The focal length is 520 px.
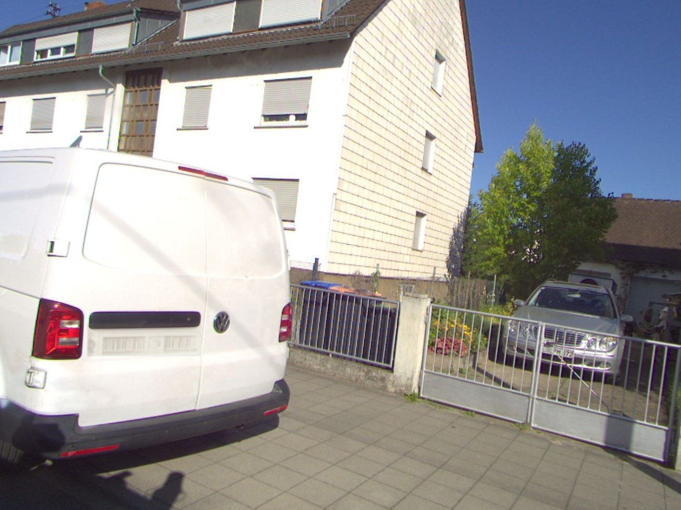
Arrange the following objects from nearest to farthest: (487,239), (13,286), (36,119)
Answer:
(13,286) < (487,239) < (36,119)

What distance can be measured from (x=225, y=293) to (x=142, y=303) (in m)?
0.56

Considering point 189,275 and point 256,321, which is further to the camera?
point 256,321

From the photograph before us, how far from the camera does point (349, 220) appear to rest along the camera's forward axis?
1426cm

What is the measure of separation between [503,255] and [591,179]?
390 centimetres

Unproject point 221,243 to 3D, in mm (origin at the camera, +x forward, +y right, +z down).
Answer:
(3289, -755, -71)

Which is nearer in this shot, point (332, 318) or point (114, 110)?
point (332, 318)

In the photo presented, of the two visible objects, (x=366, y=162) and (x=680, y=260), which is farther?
(x=680, y=260)

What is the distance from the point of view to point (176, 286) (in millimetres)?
2983

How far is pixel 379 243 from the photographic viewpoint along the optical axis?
52.4ft

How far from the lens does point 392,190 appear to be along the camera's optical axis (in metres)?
16.4

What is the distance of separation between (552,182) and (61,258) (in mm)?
17227

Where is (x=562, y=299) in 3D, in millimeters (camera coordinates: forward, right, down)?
(10312, 4376, 850)

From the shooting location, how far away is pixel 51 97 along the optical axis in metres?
20.5

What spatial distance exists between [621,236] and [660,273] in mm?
2406

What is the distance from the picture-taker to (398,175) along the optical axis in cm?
1663

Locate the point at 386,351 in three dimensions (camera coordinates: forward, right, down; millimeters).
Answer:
(6126, 542, 1104)

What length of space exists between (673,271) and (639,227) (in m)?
2.71

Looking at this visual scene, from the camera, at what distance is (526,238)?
56.7 ft

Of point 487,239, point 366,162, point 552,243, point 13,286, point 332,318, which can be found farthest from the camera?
point 487,239

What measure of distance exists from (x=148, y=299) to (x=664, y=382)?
9.28m

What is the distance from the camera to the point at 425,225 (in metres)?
19.1

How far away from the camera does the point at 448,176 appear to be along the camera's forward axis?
67.4 ft
